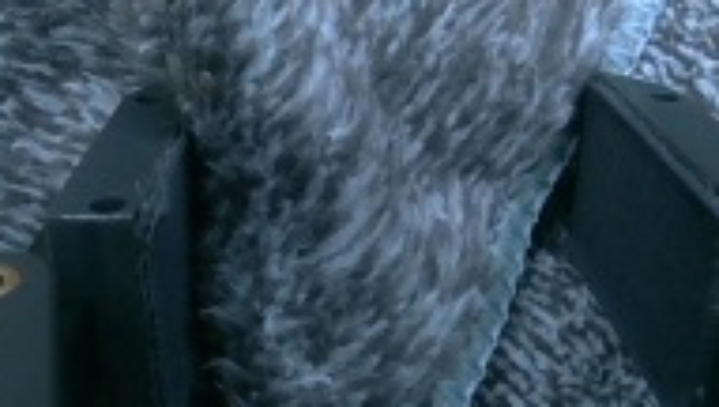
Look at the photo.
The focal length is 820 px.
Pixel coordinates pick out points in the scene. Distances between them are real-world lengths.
point <340, 152> to point <626, 92> dist	4 cm
the cloth seen at <363, 99> to point <303, 284> dist	2 cm
point <623, 243> to point <476, 130> dist	2 cm
